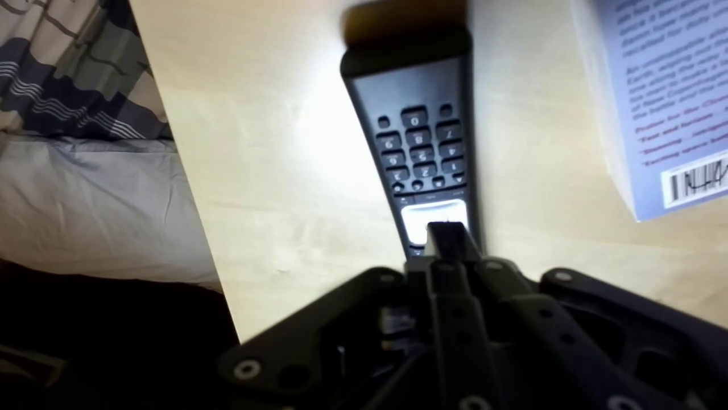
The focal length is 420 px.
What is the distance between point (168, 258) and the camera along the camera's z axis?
86.0 cm

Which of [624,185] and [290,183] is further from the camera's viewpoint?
[290,183]

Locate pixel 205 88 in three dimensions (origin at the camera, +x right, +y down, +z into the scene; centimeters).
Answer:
(-7.5, -5.4, 19.4)

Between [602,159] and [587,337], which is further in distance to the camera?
[602,159]

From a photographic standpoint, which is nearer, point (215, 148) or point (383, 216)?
point (215, 148)

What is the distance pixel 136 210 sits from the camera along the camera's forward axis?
0.773 m

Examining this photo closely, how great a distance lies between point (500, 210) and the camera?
0.821ft

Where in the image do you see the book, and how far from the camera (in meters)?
(665, 107), 0.157 meters

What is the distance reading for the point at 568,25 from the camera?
0.540 feet

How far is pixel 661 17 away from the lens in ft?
0.432

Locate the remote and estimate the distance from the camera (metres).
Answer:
[420,142], 0.178 metres

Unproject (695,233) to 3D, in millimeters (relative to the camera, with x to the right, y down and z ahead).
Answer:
(208, 18, 264)

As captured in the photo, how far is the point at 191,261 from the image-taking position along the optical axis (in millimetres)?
869

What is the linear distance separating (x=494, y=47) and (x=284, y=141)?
11.0 centimetres

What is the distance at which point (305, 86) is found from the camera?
19.1cm

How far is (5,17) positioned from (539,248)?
2.385 feet

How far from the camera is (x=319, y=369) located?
8.8cm

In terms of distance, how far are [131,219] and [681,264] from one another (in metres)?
0.828

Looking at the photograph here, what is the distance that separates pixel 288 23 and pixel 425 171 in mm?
85
